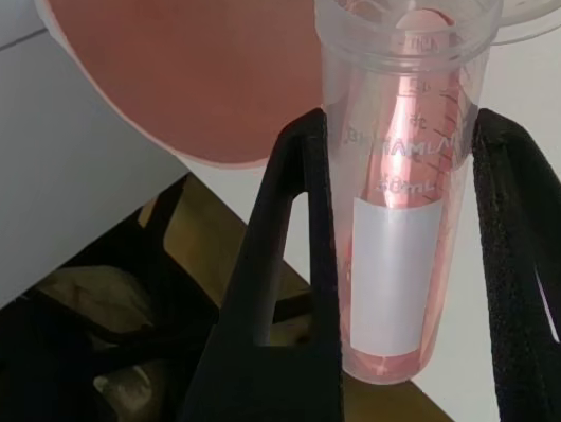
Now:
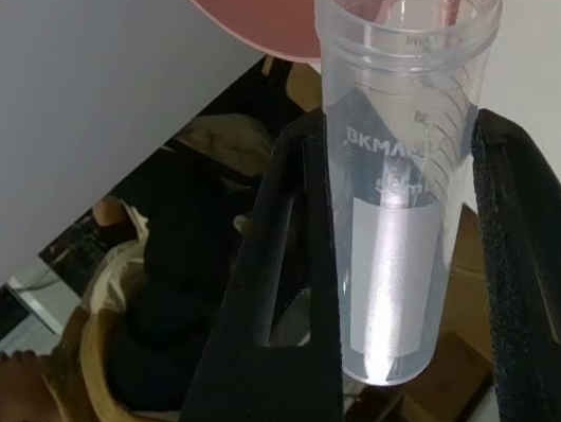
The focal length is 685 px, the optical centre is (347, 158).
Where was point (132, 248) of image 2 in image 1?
out of view
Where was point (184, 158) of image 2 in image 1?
[45, 310]
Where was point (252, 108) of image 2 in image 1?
[125, 261]
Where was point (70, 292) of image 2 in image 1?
out of view
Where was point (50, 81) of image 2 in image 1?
out of view
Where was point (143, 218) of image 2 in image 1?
out of view
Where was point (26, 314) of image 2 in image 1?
out of view
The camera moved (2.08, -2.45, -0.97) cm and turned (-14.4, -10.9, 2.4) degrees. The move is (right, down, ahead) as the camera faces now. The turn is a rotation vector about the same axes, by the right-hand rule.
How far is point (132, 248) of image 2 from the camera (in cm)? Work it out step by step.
Match in image 1: out of view, so can't triangulate
Estimated depth ≈ 110.7 cm
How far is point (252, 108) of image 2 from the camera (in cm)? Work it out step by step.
Match in image 1: (125, 261)
Lens distortion: small
With the camera's turn undone = (125, 261) rotated by (14.4, 10.9, -2.4) degrees = (265, 93)
Parallax in y = 93 − 108 = -15 px
Pixels from centre = 93 − 158 = -65 px
Depth = (focal length × move down − pixels from centre × move ahead) ÷ parallax = (685 × (-2.45) − (-65) × (-0.97)) ÷ (-15) = (-1678.25 − 63.05) ÷ (-15) = -1741.3 ÷ (-15) = 116.1 cm
